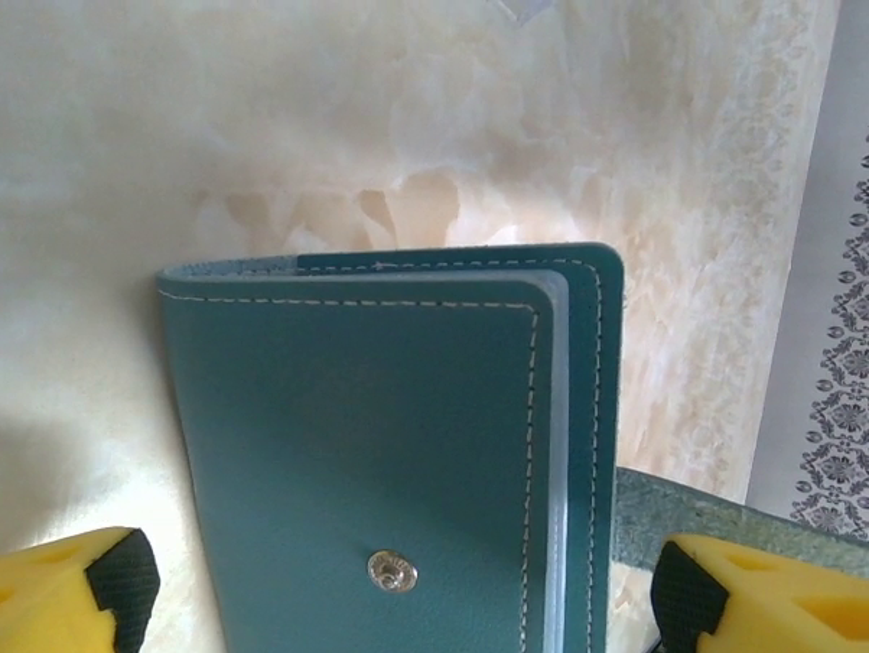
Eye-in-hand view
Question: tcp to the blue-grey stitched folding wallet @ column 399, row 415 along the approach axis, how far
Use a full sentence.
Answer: The axial distance from the jaws to the blue-grey stitched folding wallet is 0.005 metres.

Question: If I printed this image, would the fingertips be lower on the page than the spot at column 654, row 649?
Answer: No.

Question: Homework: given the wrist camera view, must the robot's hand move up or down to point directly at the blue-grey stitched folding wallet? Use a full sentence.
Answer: For the fingers to point right at the blue-grey stitched folding wallet, the wrist-cam view says move up.

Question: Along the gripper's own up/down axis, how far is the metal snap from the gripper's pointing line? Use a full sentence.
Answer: In the tool frame, the up-or-down offset from the tool line to the metal snap is 0.007 metres down.

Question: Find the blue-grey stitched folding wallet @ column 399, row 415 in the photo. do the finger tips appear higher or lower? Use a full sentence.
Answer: In the photo, the finger tips appear lower than the blue-grey stitched folding wallet @ column 399, row 415.

